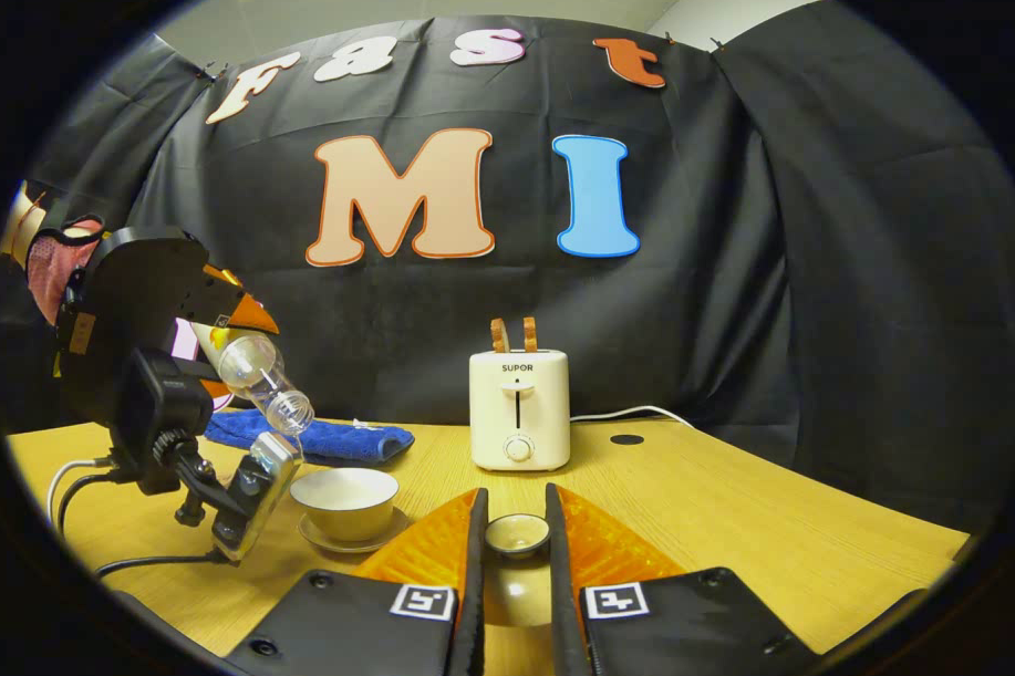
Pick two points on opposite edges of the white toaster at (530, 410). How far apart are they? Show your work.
Real size: about 13.5 cm
Endpoints: (469, 410), (568, 410)
Size in pixels = 568 - 469 = 99 px
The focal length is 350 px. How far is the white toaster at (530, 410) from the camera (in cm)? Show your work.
Distance from the camera = focal length * real size / size in pixels = 350 * 13.5 / 99 = 47.7 cm
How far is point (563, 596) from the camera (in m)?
0.07
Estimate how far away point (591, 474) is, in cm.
43.9
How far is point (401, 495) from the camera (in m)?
0.37
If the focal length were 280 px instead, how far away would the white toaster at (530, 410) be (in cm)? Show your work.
Distance from the camera = focal length * real size / size in pixels = 280 * 13.5 / 99 = 38.2 cm
